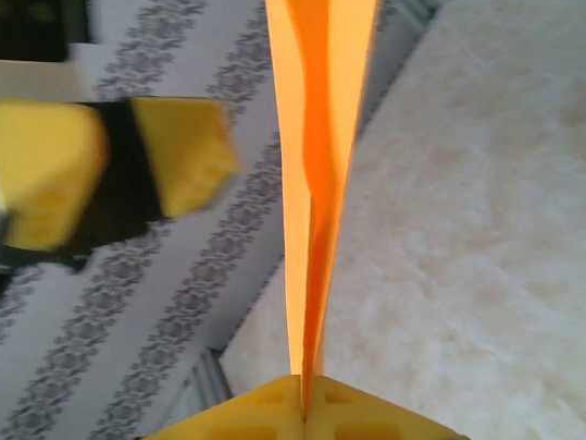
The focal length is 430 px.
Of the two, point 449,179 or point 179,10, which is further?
point 179,10

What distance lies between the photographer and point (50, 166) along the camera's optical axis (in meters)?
0.125

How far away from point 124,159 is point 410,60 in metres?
0.615

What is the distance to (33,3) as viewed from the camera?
0.188m

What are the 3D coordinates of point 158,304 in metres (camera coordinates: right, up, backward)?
(-0.233, -0.146, -0.735)

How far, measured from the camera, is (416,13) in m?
0.770

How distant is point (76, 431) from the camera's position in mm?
738

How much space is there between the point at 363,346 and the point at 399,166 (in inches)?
9.98

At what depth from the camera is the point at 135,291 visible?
28.23 inches

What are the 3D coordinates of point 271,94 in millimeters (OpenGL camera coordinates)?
(-36, 209, -723)

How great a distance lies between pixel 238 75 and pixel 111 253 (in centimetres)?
35.1

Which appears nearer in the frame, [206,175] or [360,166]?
[206,175]

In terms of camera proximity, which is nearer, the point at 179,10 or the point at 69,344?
the point at 179,10

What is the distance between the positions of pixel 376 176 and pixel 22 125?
53.2 cm

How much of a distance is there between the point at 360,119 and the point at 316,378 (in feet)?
2.426

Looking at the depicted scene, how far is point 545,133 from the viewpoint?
0.415 meters

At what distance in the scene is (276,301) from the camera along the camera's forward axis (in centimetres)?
66.7

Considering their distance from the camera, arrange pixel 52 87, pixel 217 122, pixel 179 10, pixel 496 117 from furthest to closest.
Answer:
pixel 179 10, pixel 496 117, pixel 52 87, pixel 217 122

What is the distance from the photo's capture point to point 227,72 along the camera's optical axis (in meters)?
0.692

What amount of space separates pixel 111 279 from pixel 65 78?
1.827ft

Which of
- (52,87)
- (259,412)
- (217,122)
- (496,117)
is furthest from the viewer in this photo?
(496,117)

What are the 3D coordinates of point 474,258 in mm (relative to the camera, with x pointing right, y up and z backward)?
(175, -37, -408)

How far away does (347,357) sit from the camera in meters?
0.480
